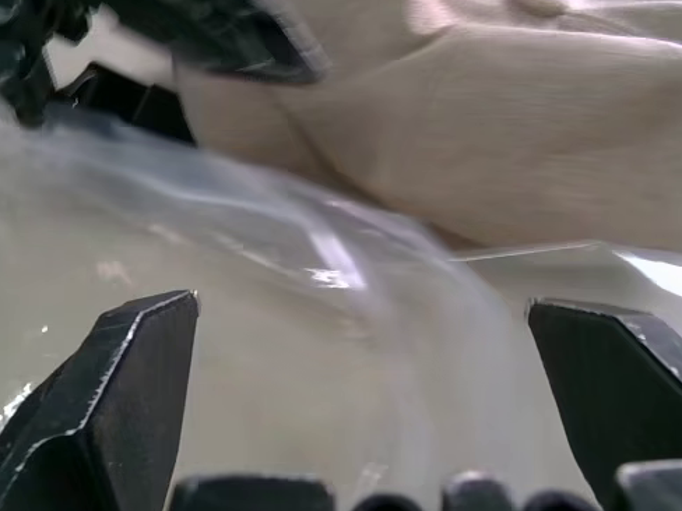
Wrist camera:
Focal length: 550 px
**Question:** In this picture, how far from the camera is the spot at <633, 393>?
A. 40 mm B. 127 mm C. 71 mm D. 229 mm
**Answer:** C

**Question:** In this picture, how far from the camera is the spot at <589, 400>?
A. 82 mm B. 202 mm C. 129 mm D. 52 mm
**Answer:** A

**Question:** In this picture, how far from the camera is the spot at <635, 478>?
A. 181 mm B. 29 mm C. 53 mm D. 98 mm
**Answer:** C

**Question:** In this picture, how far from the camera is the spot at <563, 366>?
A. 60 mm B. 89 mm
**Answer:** B

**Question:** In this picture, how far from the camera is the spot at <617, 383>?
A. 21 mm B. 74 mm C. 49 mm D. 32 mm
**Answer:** B

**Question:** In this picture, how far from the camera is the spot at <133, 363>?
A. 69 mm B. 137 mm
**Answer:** A

